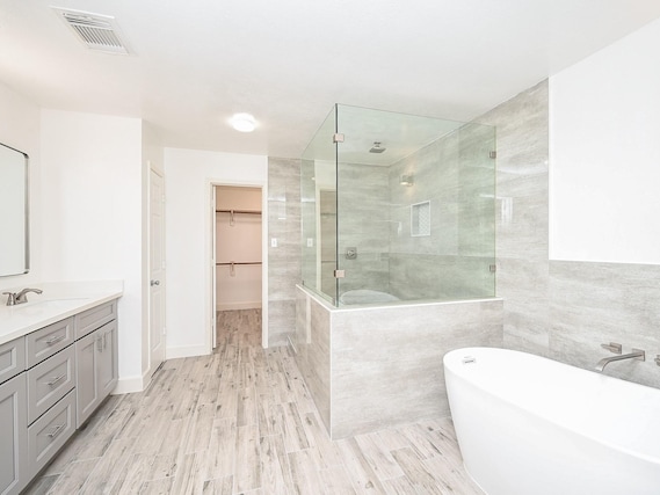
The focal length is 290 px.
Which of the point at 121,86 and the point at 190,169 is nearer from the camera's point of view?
the point at 121,86

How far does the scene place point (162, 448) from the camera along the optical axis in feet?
6.54

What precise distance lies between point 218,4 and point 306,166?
6.52 feet

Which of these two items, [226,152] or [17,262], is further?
[226,152]

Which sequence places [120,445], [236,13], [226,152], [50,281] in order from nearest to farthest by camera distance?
[236,13]
[120,445]
[50,281]
[226,152]

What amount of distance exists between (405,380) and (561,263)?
137cm

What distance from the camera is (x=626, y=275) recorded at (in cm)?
160

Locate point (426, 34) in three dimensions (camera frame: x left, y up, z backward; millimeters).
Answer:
(-530, 1166, -1574)

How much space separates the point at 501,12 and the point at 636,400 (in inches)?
81.4

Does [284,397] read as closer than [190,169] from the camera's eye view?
Yes

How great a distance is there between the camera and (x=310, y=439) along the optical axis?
2035mm

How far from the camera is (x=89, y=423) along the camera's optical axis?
229cm

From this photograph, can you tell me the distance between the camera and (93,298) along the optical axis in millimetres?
2422

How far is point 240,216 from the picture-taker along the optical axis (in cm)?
621

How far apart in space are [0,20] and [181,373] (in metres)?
2.96

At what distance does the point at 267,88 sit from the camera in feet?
7.22

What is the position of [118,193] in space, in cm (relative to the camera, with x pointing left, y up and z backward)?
(189, 49, -273)

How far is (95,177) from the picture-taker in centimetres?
269

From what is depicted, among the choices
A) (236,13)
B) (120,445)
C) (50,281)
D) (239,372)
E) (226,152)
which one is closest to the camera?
(236,13)

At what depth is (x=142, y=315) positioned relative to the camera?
2819mm

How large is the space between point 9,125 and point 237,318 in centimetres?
403

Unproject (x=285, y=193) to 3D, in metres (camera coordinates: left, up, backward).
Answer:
(0.58, 0.73, -3.96)

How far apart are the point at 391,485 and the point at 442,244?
189cm
